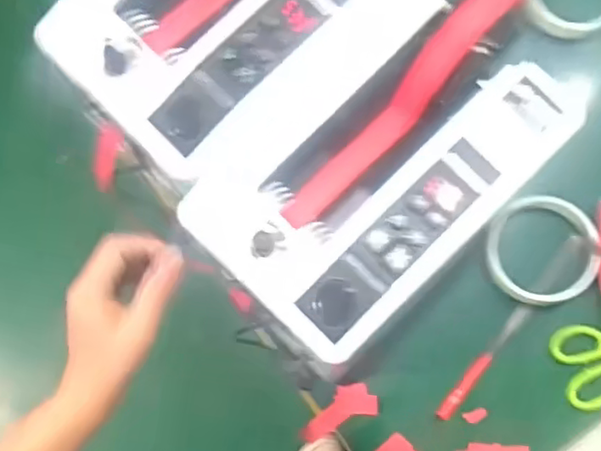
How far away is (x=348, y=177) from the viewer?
1.271 feet

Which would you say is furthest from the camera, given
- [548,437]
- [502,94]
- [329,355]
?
[548,437]

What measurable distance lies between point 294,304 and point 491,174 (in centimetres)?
13.6

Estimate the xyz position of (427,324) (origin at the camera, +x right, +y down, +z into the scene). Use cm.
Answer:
(10.1, 7.9, 49.2)

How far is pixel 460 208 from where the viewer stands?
0.364 metres

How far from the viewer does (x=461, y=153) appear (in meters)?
0.373

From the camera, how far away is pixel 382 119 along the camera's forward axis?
0.388m

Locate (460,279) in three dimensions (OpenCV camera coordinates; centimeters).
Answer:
(12.7, 4.4, 49.5)

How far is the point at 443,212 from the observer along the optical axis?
36.1cm

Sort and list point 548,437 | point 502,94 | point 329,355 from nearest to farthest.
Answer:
1. point 329,355
2. point 502,94
3. point 548,437

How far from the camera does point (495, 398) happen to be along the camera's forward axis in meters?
0.472

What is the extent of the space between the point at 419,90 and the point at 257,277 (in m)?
0.142

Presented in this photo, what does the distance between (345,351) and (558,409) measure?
226 mm

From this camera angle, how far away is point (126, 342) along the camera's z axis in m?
0.378

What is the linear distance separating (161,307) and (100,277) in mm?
41

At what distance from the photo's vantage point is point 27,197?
1903 mm

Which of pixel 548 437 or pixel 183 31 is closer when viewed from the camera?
pixel 183 31

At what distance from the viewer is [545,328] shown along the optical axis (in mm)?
481

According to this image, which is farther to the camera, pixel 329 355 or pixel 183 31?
pixel 183 31

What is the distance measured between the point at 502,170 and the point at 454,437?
0.708ft

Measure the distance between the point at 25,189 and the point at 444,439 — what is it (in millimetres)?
1721

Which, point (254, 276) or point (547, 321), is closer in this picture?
point (254, 276)

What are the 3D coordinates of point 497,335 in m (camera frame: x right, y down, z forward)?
(0.156, 0.087, 0.485)
